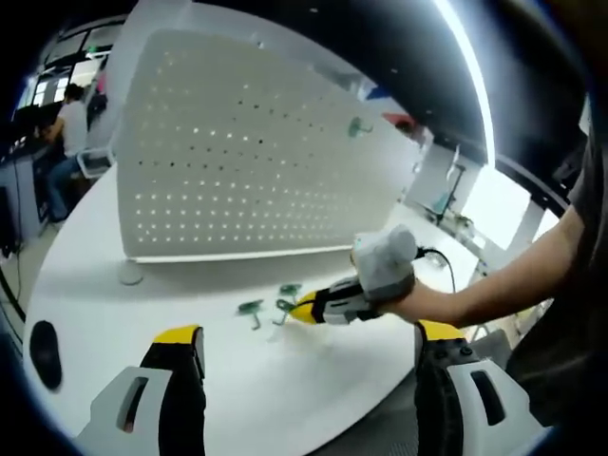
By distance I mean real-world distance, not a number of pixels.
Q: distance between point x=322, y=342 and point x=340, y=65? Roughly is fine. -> 3598 mm
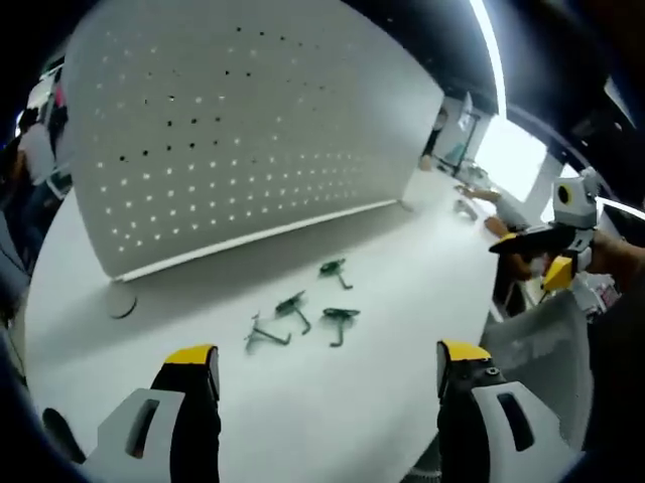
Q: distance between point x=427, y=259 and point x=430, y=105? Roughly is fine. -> 390 mm
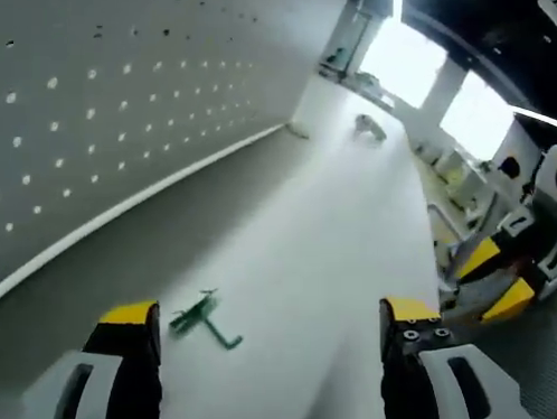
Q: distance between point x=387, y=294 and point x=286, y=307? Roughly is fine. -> 128 mm
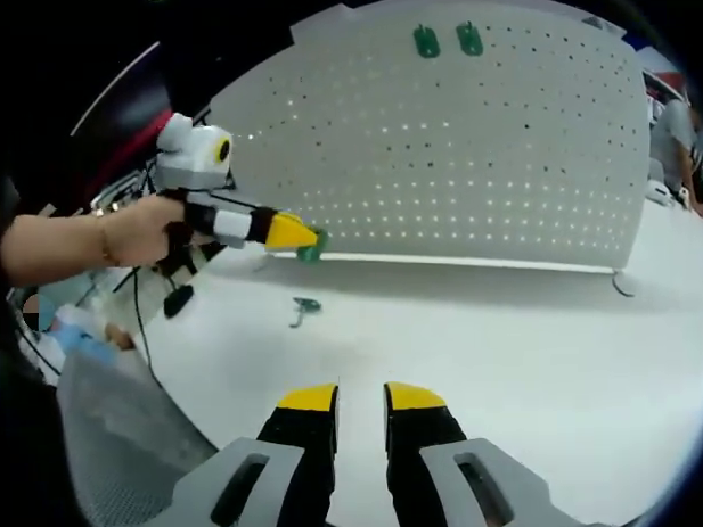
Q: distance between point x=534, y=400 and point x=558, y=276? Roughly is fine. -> 205 mm
